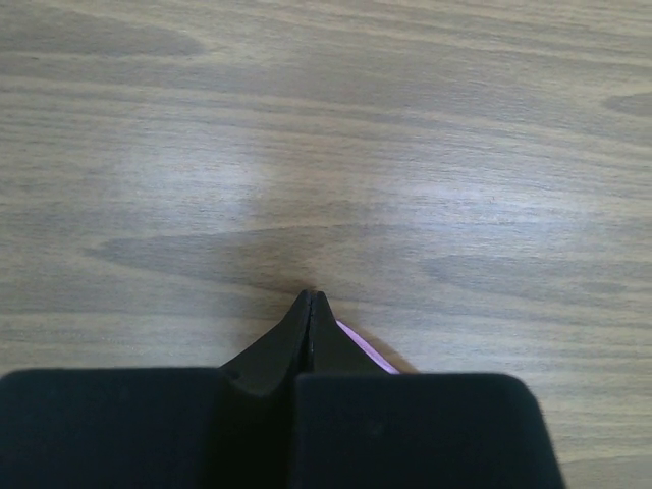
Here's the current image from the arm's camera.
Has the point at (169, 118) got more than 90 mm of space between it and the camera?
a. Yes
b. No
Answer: a.
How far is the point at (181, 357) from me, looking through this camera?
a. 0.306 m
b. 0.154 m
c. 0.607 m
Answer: b.
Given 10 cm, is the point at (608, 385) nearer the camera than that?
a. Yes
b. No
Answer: b.
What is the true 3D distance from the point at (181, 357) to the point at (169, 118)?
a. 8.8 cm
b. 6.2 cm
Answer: a.
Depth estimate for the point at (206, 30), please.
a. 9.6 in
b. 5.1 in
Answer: b.
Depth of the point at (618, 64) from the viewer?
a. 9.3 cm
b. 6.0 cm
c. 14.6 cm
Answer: c.
